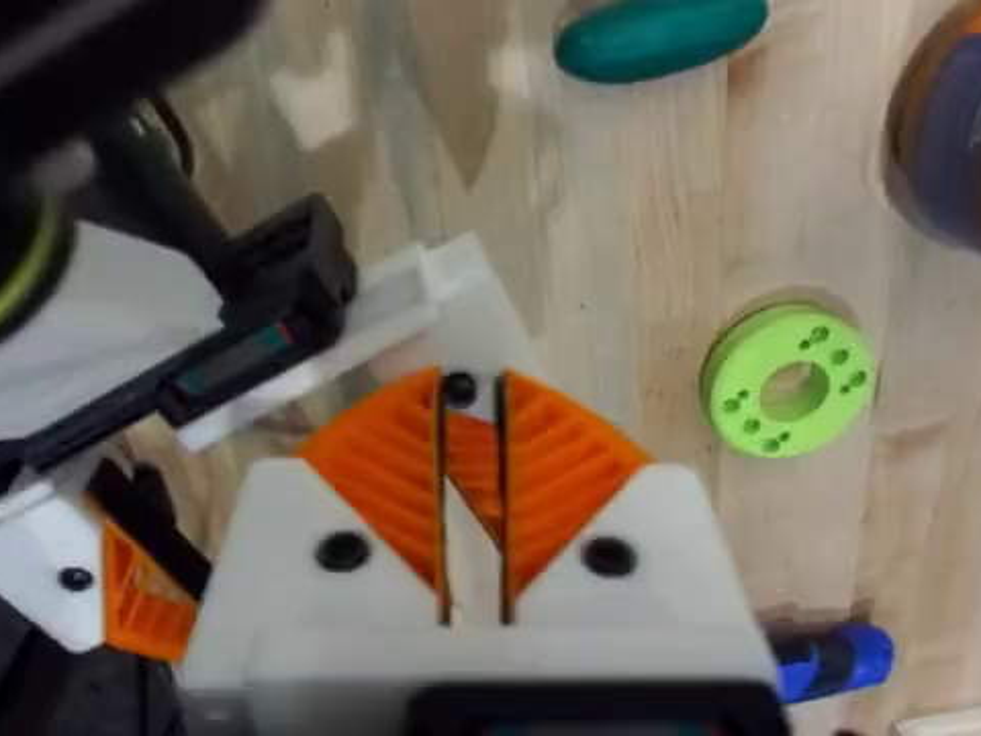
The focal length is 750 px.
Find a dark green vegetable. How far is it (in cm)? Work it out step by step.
Position in the image: (659, 35)
Endpoints: (554, 41), (749, 41)
Apparent size = 749 - 554 = 195 px
Real size ≈ 8.0 cm
Depth = focal length · real size / apparent size = 750 · 8.0 / 195 = 30.8 cm
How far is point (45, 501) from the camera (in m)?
0.207
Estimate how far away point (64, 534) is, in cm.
21.2
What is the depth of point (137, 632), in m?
0.238
